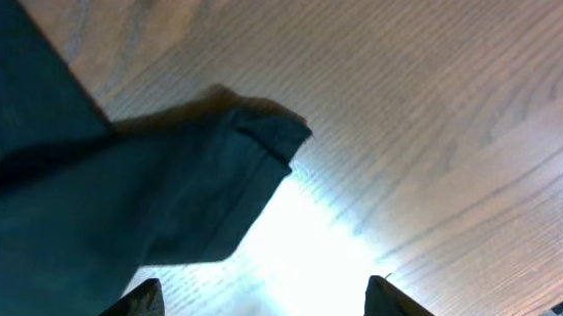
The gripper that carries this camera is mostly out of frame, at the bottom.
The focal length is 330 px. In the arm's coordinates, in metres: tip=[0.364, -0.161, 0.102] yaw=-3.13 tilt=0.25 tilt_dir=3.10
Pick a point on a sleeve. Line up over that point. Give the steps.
Sleeve: pixel (234, 175)
Going straight down, the gripper lands at: (215, 162)
Error right in the image ~ 0.011 m
Error up in the image ~ -0.011 m
Image right, in the arm's axes = (cos(yaw), sin(yaw)) = (cos(-3.13), sin(-3.13)) = (-1.000, -0.012)
Image up, in the arm's axes = (-sin(yaw), cos(yaw)) = (0.012, -1.000)
Move = error right * image right + error up * image up = 0.011 * (-1.000, -0.012) + (-0.011) * (0.012, -1.000) = (-0.011, 0.011) m
New position = tip + move = (0.364, -0.161) + (-0.011, 0.011) = (0.353, -0.150) m
Distance to move = sqrt((-0.011)**2 + 0.011**2) = 0.016 m
Lined up before the move (within 0.02 m)? 0.016 < 0.02, so yes
